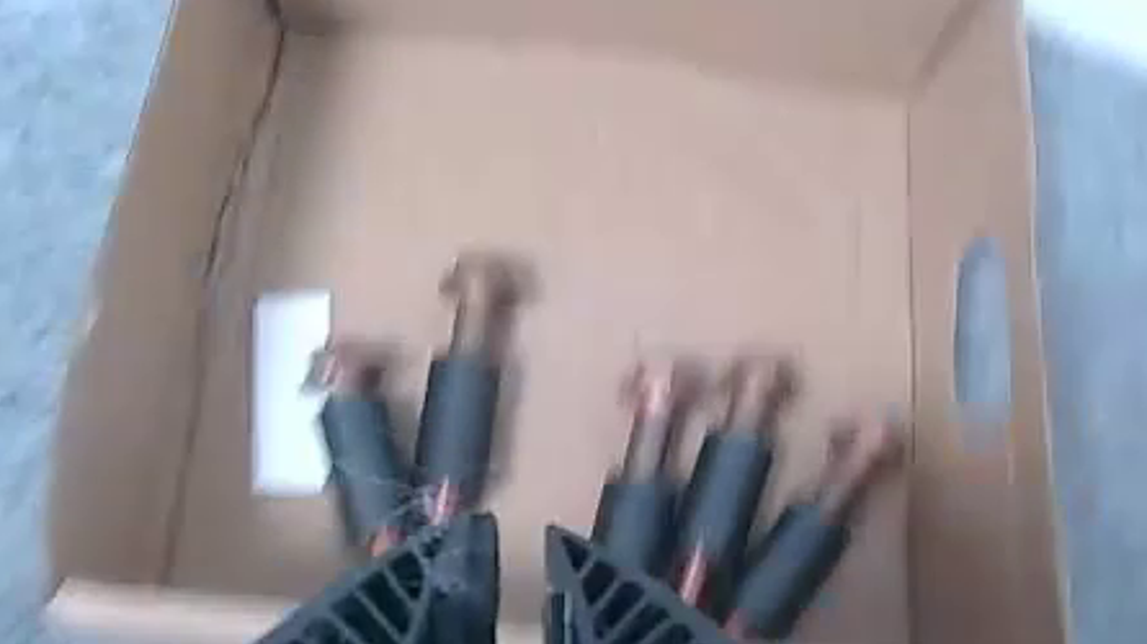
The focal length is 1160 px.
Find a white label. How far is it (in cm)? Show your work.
Location: (289, 320)
Endpoints: (291, 292), (291, 493)
Size in pixels = 493 − 292 = 201 px
Real size ≈ 5.3 cm
Distance from the camera = focal length × real size / size in pixels = 1160 × 5.3 / 201 = 30.6 cm
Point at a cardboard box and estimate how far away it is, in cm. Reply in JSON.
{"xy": [741, 117], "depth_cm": 33.5}
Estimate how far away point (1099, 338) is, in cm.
32.4
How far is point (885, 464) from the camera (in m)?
0.303
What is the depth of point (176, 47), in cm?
26.8
